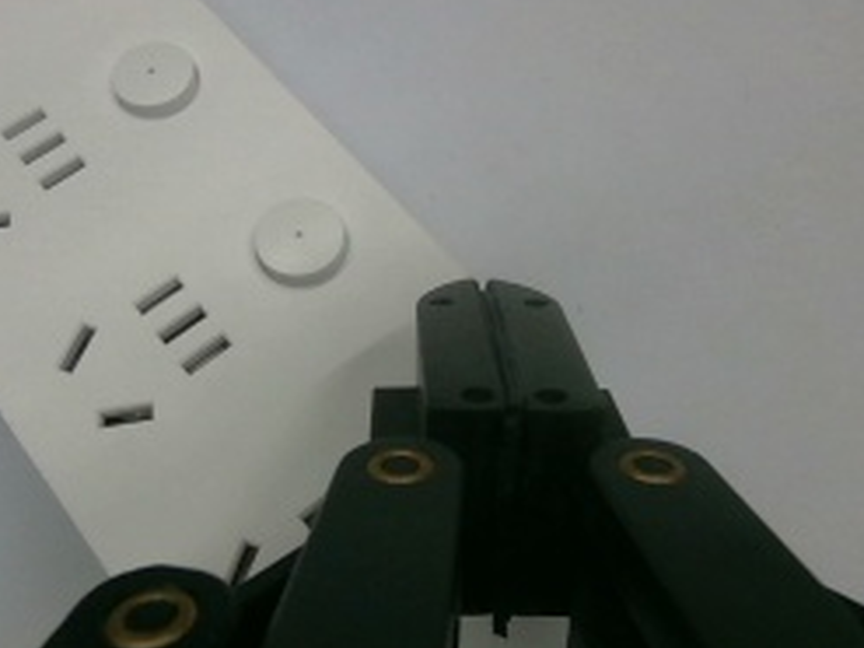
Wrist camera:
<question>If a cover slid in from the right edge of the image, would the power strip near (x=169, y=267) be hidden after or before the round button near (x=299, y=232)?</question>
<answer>after</answer>
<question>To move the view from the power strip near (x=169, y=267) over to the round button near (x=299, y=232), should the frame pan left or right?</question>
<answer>right</answer>
